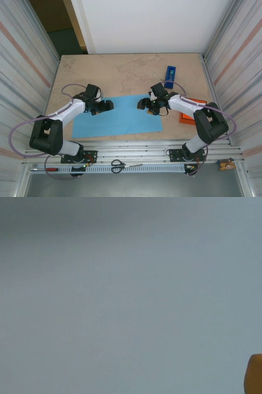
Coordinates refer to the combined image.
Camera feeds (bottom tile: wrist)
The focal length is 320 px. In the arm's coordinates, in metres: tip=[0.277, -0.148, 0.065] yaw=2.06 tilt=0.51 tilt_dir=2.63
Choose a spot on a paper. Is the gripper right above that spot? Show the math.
Paper: at (108, 225)
Spot straight below the gripper: (58, 315)
Offset right in the image: about 0.023 m
Offset up in the image: about 0.039 m
Image right, in the arm's axes = (cos(yaw), sin(yaw)) = (cos(2.06), sin(2.06)) = (-0.470, 0.883)
Image up, in the arm's axes = (-sin(yaw), cos(yaw)) = (-0.883, -0.470)
Move = offset right * image right + offset up * image up = 0.023 * (-0.470, 0.883) + 0.039 * (-0.883, -0.470) = (-0.045, 0.002) m
Target = tip + move = (0.277, -0.148) + (-0.045, 0.002) = (0.232, -0.146) m
Length of the move = sqrt((-0.045)^2 + 0.002^2) = 0.045 m
Lined up (within 0.02 m)? 0.045 >= 0.02, so no
